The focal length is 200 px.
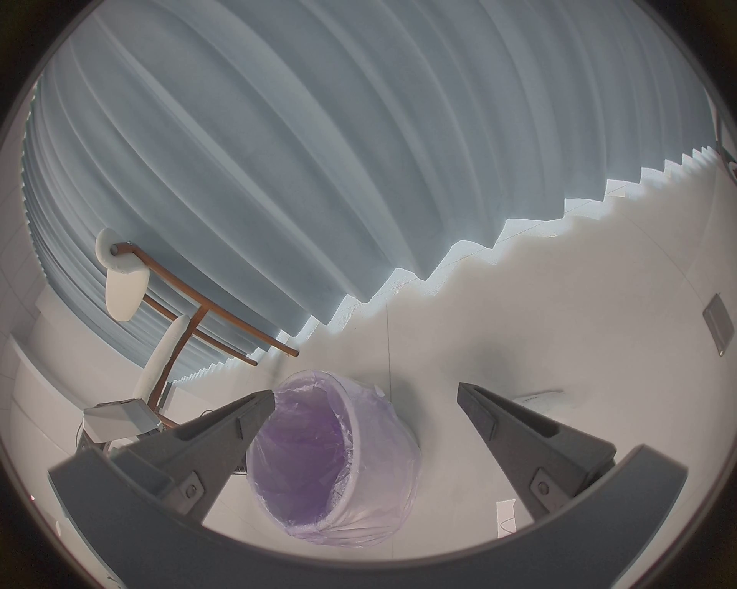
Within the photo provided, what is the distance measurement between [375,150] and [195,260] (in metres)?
0.62

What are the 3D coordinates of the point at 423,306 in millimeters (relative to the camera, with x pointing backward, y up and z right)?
(-540, -35, 157)

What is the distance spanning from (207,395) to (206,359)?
0.833ft

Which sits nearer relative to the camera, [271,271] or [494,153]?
[494,153]

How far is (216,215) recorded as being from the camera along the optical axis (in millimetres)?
420

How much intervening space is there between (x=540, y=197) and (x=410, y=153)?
1.138 ft

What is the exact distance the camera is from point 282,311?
2.415 feet

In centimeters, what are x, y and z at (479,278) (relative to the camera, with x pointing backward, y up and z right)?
(-48.4, 4.2, 29.7)

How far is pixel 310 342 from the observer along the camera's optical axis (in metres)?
0.74

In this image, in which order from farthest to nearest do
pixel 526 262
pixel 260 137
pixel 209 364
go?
1. pixel 209 364
2. pixel 526 262
3. pixel 260 137

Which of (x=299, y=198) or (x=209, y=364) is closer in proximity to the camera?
(x=299, y=198)

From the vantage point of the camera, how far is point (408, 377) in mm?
439

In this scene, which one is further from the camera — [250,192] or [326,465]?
[250,192]

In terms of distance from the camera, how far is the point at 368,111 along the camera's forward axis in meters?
0.31

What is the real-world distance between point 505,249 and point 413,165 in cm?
33.8

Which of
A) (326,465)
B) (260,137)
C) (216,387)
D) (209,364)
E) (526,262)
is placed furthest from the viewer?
(209,364)

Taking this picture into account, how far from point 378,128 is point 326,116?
120mm

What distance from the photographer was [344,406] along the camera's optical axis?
21.4 cm

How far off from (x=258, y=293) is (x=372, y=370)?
0.48 m

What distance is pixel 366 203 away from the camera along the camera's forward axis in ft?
1.44

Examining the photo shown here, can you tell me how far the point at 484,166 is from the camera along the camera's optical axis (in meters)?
0.35

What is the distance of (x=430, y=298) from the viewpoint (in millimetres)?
544

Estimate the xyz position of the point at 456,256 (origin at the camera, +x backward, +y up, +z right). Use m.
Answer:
(-0.571, 0.116, 0.274)
